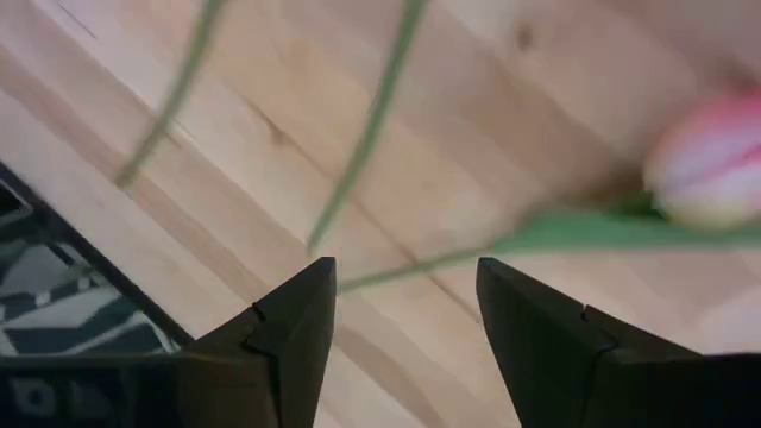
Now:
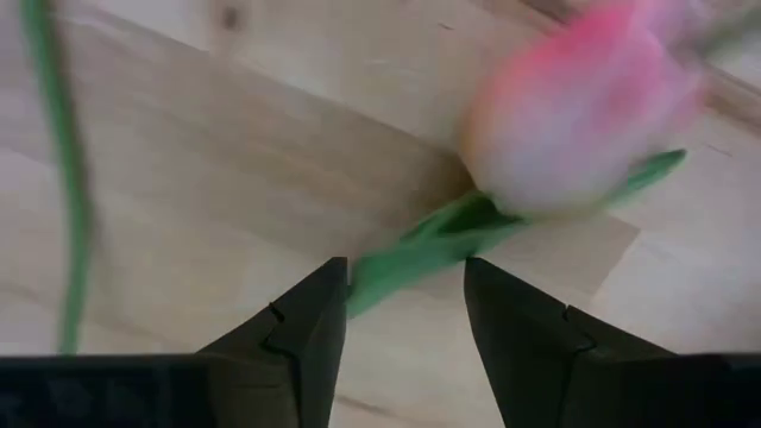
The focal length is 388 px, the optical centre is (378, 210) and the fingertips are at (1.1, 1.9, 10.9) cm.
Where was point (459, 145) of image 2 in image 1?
[644, 153]
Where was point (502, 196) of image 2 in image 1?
[659, 193]
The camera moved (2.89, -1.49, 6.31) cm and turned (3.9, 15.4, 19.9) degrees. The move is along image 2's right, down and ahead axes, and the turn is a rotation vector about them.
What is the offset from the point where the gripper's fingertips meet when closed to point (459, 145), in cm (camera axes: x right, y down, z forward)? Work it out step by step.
In image 1: (644, 153)
Lens distortion: too large to triangulate
Estimated depth ≈ 9.8 cm
Right of the camera = (x − centre x) × depth ÷ focal length = (459 − 378) × 9.8 ÷ 388 = 2.0 cm
Down from the camera = (y − centre y) × depth ÷ focal length = (145 − 210) × 9.8 ÷ 388 = -1.6 cm
Offset = (right, down, depth) − fingertips = (2.0, -1.6, 9.8) − (1.1, 1.9, 10.9) = (0.9, -3.5, -1.1) cm
Would the fingertips close on that exact spot? no
